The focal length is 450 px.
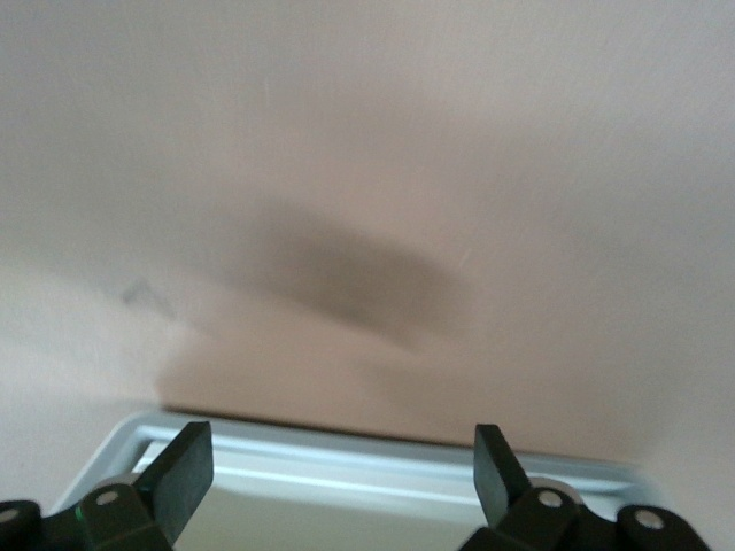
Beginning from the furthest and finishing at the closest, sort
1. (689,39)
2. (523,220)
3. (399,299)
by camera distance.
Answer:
(399,299) > (523,220) > (689,39)

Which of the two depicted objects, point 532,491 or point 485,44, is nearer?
point 532,491

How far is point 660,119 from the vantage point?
144mm

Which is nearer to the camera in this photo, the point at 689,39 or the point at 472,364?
the point at 689,39

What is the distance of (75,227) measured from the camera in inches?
7.73

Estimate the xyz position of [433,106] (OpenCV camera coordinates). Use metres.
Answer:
(0.021, -0.059, 0.150)

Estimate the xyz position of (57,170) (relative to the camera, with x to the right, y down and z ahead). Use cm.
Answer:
(-12.9, -4.5, 18.2)

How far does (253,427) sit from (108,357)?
3.42 inches

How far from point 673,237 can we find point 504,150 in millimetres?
72

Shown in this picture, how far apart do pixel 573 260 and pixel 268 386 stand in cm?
16.0

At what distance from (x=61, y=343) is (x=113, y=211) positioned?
0.098 meters

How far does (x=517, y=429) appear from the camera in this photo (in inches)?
9.00

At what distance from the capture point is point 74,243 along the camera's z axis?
20.1 cm

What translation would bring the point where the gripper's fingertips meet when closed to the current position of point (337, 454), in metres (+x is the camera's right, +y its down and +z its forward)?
(-0.008, 0.029, 0.069)

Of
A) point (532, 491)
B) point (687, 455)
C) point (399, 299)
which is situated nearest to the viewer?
point (532, 491)

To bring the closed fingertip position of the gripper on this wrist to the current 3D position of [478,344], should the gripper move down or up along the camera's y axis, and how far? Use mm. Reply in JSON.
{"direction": "up", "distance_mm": 33}

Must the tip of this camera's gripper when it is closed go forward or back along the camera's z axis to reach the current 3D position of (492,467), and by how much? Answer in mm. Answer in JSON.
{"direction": "back", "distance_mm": 40}

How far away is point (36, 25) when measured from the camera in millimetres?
153

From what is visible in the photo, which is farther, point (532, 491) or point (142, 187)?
point (142, 187)

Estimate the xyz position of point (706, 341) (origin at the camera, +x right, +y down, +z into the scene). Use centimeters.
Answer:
(14.2, 2.6, 18.6)

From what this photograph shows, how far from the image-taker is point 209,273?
0.200 meters

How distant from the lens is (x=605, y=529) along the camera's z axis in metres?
0.100

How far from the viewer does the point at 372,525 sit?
249 mm

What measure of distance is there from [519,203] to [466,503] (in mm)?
156

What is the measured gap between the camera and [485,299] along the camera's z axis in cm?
18.9

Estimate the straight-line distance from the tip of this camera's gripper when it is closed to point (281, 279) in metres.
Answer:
0.076

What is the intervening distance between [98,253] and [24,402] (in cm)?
14.1
